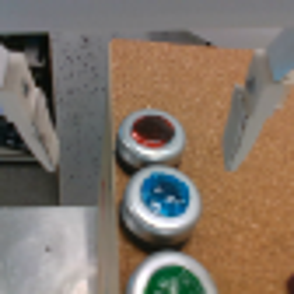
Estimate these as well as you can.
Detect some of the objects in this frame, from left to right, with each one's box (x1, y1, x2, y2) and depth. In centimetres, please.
silver jar with red top: [116, 108, 186, 168]; 35.3 cm
silver jar with blue top: [122, 164, 200, 245]; 30.5 cm

